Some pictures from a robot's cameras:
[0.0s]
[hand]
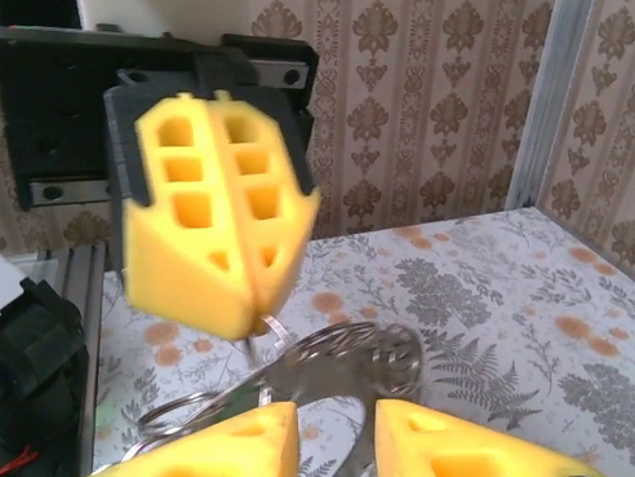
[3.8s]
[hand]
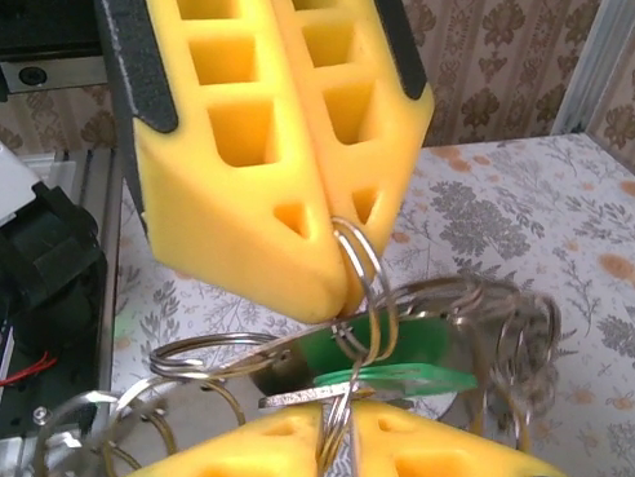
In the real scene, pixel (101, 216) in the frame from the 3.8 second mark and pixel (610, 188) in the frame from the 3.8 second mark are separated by 26 inches, point to point.
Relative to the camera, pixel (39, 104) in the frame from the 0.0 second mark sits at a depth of 6 inches.
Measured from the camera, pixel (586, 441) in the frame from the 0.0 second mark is 19 inches away.
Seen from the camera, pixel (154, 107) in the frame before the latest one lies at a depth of 5 inches.
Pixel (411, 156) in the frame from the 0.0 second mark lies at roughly 33 inches from the camera.
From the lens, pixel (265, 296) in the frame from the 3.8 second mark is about 3 inches away.
